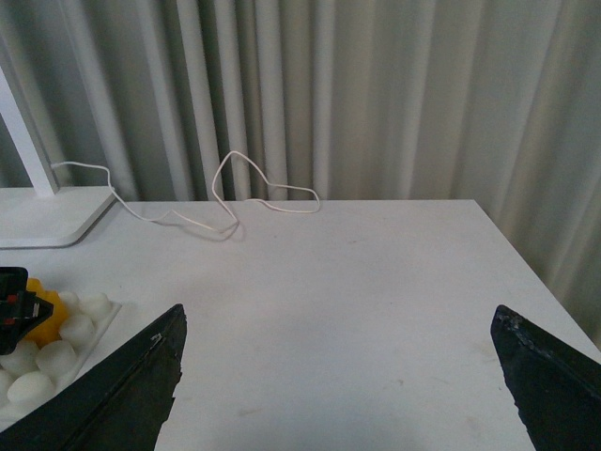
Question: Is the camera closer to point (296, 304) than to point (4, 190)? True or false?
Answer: true

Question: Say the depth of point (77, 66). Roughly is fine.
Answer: about 550 mm

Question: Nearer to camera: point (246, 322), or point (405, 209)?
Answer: point (246, 322)

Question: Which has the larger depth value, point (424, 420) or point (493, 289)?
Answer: point (493, 289)

